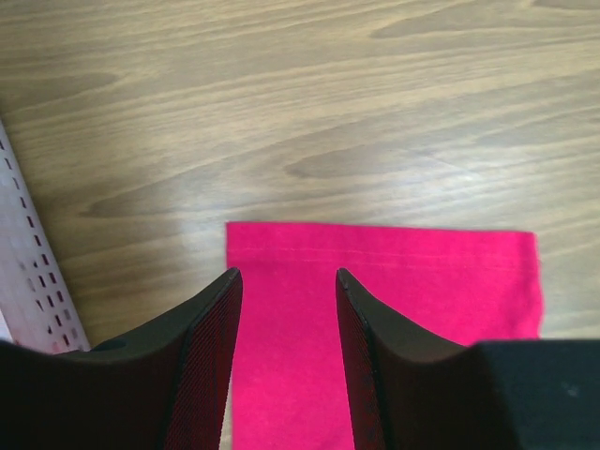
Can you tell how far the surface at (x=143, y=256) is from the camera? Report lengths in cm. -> 21.6 cm.
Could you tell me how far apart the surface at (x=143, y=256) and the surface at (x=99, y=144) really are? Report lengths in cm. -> 6.9 cm.
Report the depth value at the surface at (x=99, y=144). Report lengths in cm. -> 20.9 cm.
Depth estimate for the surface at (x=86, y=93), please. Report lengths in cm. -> 20.7 cm.
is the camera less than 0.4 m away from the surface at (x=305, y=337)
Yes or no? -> Yes.
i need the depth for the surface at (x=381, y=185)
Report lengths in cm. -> 21.9 cm.
